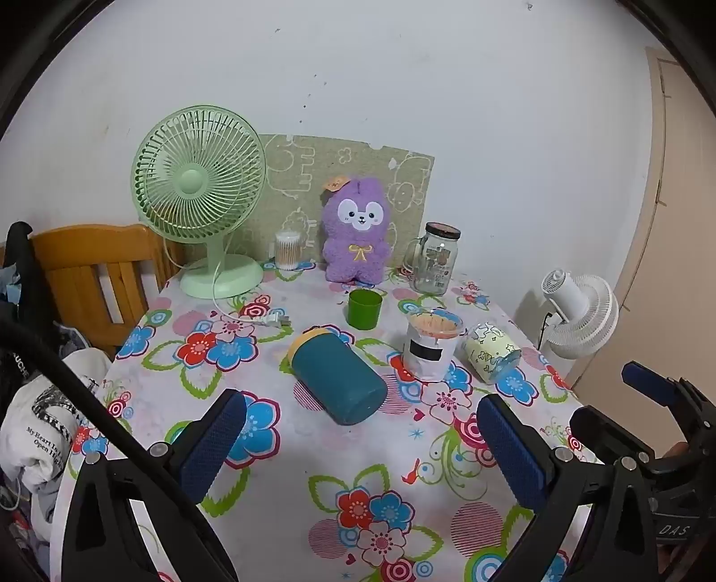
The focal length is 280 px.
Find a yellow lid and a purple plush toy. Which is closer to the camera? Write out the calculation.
Yellow lid: at (309, 334), depth ≈ 30.6 cm
Purple plush toy: at (356, 215), depth ≈ 50.6 cm
Depths: 30.6 < 50.6
Answer: yellow lid
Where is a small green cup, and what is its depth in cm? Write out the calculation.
Pixel: (364, 301)
Edge pixels: (348, 306), (379, 312)
Size in the image = √((379 − 348)² + (312 − 306)²) = 32 px
Physical size ≈ 4.7 cm
Depth = focal length × physical size / size in the image = 280 × 4.7 / 32 = 41.1 cm
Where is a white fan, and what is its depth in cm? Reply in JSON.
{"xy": [585, 301], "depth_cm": 61.4}
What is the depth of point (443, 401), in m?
0.316
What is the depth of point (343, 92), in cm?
42.7
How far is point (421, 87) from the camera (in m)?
0.439
